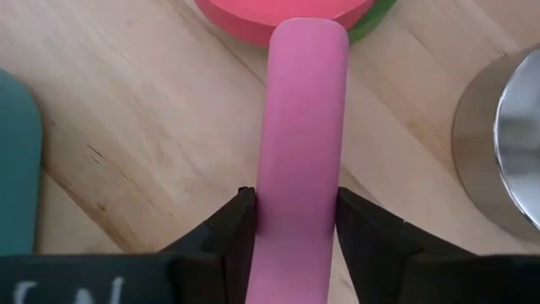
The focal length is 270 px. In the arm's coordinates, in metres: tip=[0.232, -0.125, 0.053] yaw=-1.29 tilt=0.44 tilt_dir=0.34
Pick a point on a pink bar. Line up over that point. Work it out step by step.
Pink bar: pixel (300, 144)
Going straight down, the gripper lands at: (297, 202)
Gap right in the image ~ 0.000 m
Gap up in the image ~ 0.021 m
Image right, in the arm's axes = (cos(yaw), sin(yaw)) = (cos(-1.29), sin(-1.29)) = (0.277, -0.961)
Image up, in the arm's axes = (-sin(yaw), cos(yaw)) = (0.961, 0.277)
Move = gap right * image right + gap up * image up = 0.000 * (0.277, -0.961) + 0.021 * (0.961, 0.277) = (0.020, 0.006) m
Target = tip + move = (0.232, -0.125) + (0.020, 0.006) = (0.252, -0.119) m
Length of the move = sqrt(0.020**2 + 0.006**2) = 0.021 m
Lined up already (within 0.02 m)? 0.021 >= 0.02, so no
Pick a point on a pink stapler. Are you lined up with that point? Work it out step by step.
Pink stapler: pixel (300, 127)
Going straight down, the gripper lands at: (297, 202)
Gap right in the image ~ 0.001 m
Gap up in the image ~ 0.028 m
Image right, in the arm's axes = (cos(yaw), sin(yaw)) = (cos(-1.29), sin(-1.29)) = (0.277, -0.961)
Image up, in the arm's axes = (-sin(yaw), cos(yaw)) = (0.961, 0.277)
Move = gap right * image right + gap up * image up = 0.001 * (0.277, -0.961) + 0.028 * (0.961, 0.277) = (0.027, 0.007) m
Target = tip + move = (0.232, -0.125) + (0.027, 0.007) = (0.259, -0.118) m
Length of the move = sqrt(0.027**2 + 0.007**2) = 0.028 m
Lined up (within 0.02 m)? 0.028 >= 0.02, so no
